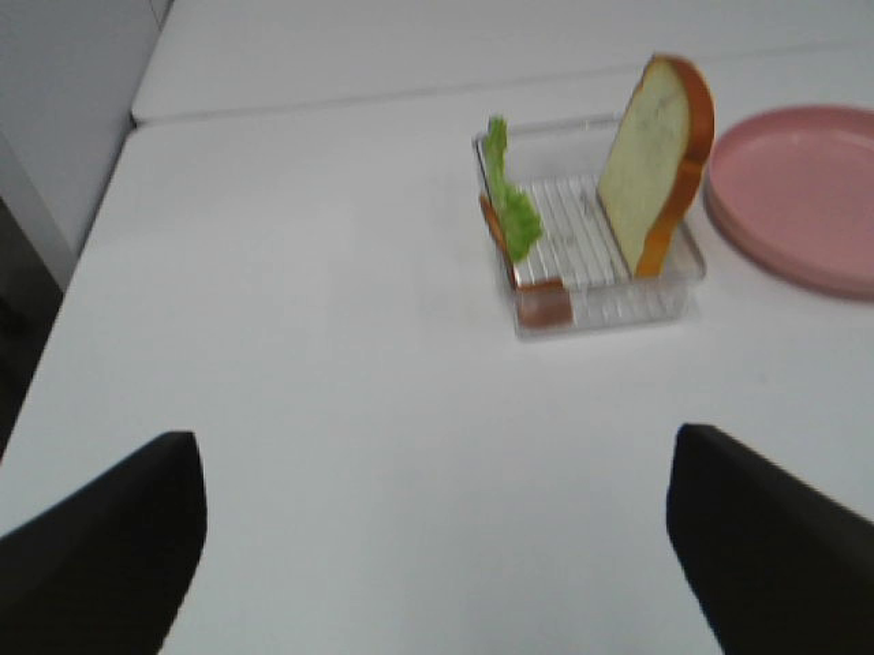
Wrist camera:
### If you swept your gaze across the photo from one side edge to the other, which edge, right or left, should you start from to reach the orange crust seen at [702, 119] as early as possible?
Right

### If the camera turned toward the orange crust and badly overshot, from which edge of the view would the orange crust leave, left or right?
Left

